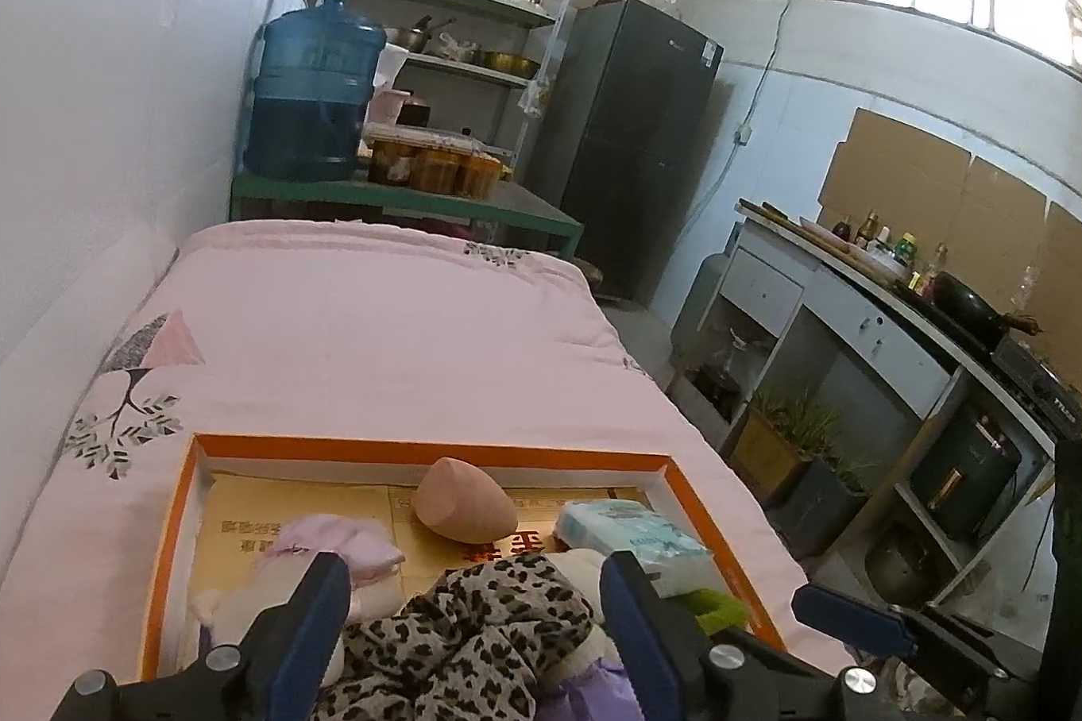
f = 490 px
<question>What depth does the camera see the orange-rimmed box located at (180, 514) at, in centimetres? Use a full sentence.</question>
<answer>From the viewpoint of this photo, the orange-rimmed box located at (180, 514) is 19.3 centimetres away.</answer>
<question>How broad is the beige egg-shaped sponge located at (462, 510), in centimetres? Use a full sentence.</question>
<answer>From the image, the width of the beige egg-shaped sponge located at (462, 510) is estimated at 3.8 centimetres.</answer>
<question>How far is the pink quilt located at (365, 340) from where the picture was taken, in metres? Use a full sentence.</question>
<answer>From the lens, the pink quilt located at (365, 340) is about 0.399 metres away.</answer>
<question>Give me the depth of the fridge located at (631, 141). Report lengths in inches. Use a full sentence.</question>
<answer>From where the picture was taken, the fridge located at (631, 141) is about 71.0 inches away.</answer>
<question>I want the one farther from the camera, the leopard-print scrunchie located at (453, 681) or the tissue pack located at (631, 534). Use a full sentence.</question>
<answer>Comparing how far the leopard-print scrunchie located at (453, 681) and the tissue pack located at (631, 534) are from the camera, the farther is the tissue pack.</answer>
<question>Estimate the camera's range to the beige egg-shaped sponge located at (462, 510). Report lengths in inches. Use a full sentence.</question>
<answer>The estimated depth of the beige egg-shaped sponge located at (462, 510) from the camera is 9.3 inches.</answer>
